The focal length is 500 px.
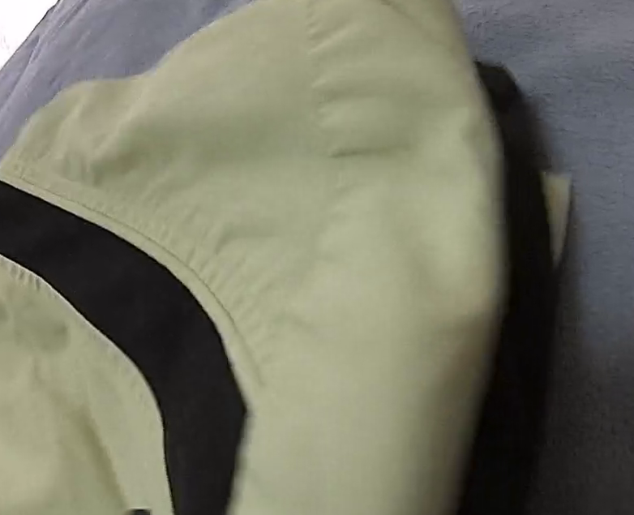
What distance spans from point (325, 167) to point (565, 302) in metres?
0.05

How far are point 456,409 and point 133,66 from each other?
303 millimetres

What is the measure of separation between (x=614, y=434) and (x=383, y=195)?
5.9cm

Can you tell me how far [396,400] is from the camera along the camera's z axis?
2.69 inches

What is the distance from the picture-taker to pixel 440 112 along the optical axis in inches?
3.61

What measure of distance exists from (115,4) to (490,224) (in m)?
0.45

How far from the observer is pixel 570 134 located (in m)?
0.10

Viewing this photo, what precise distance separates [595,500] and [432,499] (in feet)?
0.11

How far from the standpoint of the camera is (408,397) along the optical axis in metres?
0.07

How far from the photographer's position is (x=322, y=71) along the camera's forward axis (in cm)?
10.3

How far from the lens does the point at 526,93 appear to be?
11.0 centimetres

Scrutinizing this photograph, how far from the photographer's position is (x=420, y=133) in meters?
0.09

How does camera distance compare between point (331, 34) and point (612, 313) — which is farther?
point (331, 34)

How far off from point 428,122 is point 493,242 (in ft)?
0.09

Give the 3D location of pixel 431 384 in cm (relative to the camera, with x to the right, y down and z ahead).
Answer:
(1.7, 1.8, 6.9)

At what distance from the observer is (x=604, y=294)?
3.23 inches

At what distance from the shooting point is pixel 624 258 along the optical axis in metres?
0.08

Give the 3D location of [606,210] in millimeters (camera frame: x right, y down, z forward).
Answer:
(58, -13, 88)

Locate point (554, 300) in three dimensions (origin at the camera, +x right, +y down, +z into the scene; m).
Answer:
(0.046, 0.006, 0.088)
